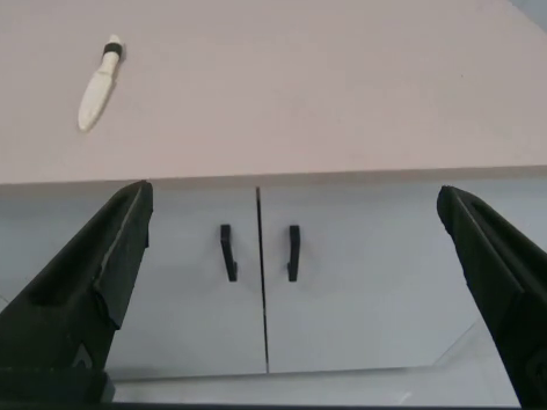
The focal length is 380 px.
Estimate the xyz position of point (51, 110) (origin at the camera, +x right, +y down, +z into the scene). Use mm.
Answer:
(-244, -104, 411)

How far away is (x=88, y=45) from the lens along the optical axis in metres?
0.51

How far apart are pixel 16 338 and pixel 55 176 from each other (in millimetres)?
320

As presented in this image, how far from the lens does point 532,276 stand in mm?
88

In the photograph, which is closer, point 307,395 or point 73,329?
point 73,329

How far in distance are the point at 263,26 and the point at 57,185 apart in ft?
1.25

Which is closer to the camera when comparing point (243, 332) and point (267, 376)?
point (243, 332)

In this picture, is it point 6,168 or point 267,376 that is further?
point 267,376

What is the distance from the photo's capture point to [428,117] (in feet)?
1.34

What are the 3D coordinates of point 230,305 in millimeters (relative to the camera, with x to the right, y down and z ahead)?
(-65, 151, 568)

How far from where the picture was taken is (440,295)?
22.13 inches

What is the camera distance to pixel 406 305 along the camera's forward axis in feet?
1.91

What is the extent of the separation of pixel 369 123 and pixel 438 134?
0.232 feet

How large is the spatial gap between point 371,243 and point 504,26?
0.41 metres

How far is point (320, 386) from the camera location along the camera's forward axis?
0.87 m

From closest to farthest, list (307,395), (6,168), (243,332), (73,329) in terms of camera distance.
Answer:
1. (73,329)
2. (6,168)
3. (243,332)
4. (307,395)

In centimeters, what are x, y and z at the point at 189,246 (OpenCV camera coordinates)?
(-10.0, 4.9, 44.9)

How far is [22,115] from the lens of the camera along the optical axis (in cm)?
40.4

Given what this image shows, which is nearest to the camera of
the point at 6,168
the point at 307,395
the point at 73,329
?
the point at 73,329

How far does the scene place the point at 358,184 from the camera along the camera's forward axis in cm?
37.3

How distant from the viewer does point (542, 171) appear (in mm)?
363

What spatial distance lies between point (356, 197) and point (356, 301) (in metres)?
0.24

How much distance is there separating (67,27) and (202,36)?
20.4 cm
